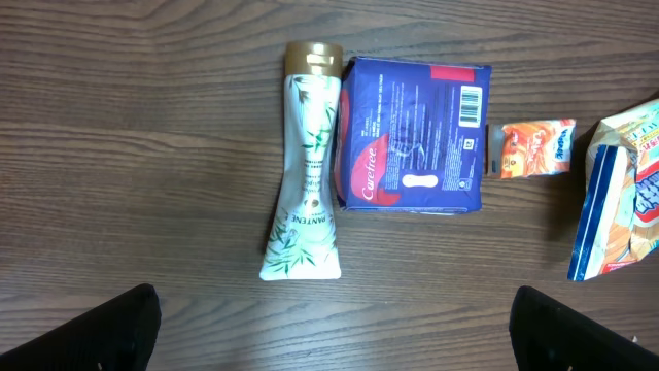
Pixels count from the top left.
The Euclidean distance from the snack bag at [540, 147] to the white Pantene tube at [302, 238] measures 0.235 m.
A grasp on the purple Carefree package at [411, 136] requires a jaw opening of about 0.119 m.
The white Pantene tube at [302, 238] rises 0.051 m from the table.
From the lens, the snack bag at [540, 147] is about 0.309 m away.
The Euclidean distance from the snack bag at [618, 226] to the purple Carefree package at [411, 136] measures 0.205 m.
